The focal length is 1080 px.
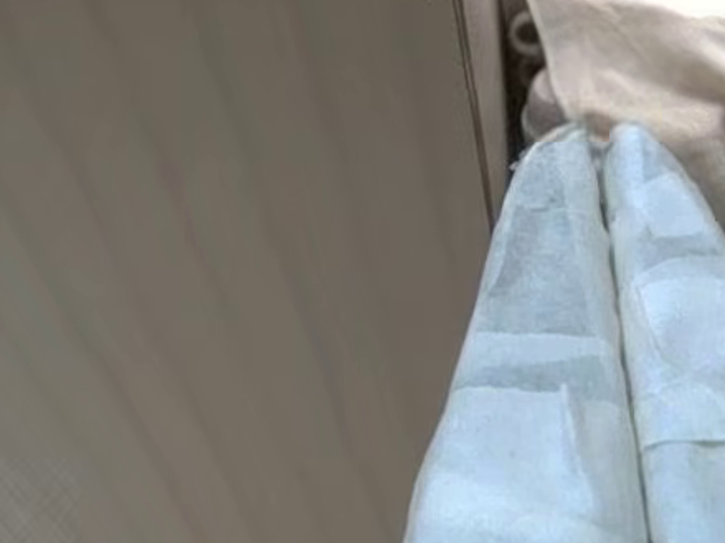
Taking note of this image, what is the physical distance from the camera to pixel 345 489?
0.767 meters

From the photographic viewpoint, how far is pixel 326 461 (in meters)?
0.742

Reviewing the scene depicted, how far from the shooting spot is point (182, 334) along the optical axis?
65.6cm

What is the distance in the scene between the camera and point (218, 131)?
0.541m

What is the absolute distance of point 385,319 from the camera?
2.077ft

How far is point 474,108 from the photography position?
528mm

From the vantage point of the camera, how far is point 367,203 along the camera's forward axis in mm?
567

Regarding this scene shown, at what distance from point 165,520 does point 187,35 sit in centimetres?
42.7

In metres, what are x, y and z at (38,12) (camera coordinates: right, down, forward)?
(-0.143, -0.117, 0.500)

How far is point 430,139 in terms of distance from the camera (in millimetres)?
532

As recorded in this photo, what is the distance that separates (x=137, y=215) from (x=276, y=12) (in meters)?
0.156

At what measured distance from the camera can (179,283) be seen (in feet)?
2.041

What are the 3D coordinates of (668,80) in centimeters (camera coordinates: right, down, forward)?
(21.3, -13.3, 71.9)

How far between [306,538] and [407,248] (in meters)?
0.319

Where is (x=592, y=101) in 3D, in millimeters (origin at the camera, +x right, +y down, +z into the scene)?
(160, -117, 723)
